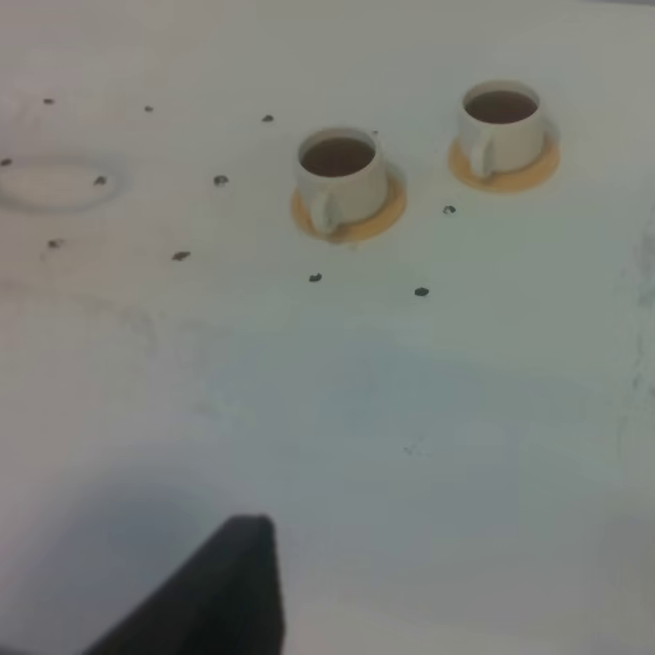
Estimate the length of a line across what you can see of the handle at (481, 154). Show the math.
Real span ≈ 2.9 cm
Opposite edges: (481, 133), (481, 178)
Apparent span = 178 − 133 = 45 px
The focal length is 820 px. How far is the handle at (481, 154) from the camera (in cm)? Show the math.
Depth = focal length × real span ÷ apparent span = 820 × 2.9 ÷ 45 = 52.8 cm
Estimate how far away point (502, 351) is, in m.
0.449
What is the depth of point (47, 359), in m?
0.470
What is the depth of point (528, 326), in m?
0.458
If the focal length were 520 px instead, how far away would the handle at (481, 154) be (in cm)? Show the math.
Depth = focal length × real span ÷ apparent span = 520 × 2.9 ÷ 45 = 33.5 cm
